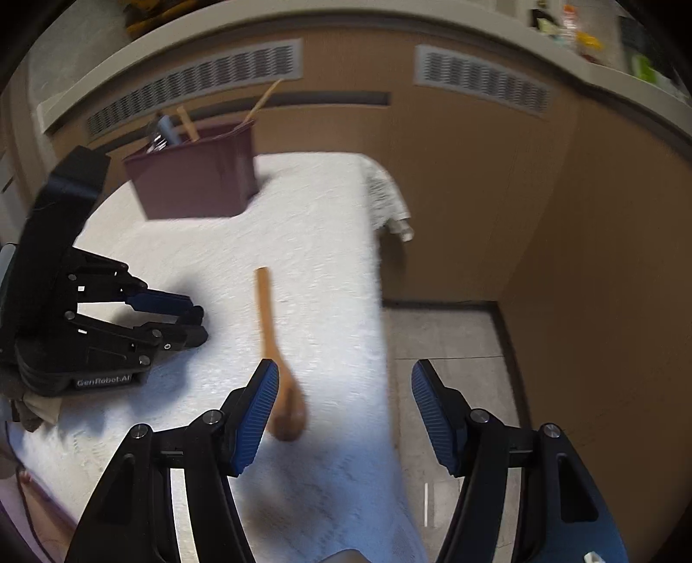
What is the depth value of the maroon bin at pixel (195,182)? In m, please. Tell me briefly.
0.256 m from the camera.

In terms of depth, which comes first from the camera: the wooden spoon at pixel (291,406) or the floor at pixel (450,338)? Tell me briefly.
That's the wooden spoon.

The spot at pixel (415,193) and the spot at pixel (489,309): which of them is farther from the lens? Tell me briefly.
The spot at pixel (489,309) is the farther one.

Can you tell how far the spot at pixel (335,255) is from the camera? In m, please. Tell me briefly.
It's roughly 0.245 m from the lens.

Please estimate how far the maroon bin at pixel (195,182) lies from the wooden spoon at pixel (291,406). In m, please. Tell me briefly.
I'd say 0.265 m.

